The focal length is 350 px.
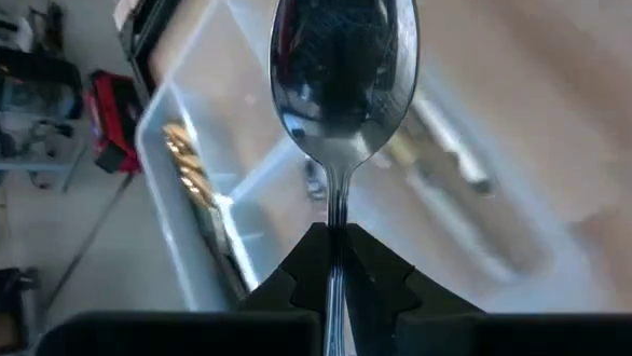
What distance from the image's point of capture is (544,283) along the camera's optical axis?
0.750 feet

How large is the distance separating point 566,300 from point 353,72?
21.9 cm

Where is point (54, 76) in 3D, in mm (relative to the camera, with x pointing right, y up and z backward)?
(-2134, 831, -2766)

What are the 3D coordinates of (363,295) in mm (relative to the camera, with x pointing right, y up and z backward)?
(11, -26, -78)

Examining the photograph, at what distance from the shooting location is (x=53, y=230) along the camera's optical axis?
314.9 cm

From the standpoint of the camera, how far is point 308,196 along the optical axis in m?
0.343

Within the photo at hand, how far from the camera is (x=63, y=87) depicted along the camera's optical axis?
2766 mm

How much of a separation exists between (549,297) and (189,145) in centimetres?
38.1

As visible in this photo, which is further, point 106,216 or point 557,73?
point 106,216

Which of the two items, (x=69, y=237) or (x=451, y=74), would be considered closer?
(x=451, y=74)

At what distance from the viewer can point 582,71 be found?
0.218 metres

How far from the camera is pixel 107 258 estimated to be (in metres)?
2.465

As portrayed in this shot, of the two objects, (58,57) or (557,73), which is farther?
(58,57)

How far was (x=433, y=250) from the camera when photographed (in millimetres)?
271

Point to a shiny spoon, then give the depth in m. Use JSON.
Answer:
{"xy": [344, 77], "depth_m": 0.100}

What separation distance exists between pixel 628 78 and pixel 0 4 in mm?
5488

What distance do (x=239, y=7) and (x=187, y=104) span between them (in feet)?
0.423

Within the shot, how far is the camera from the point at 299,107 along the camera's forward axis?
0.103 metres
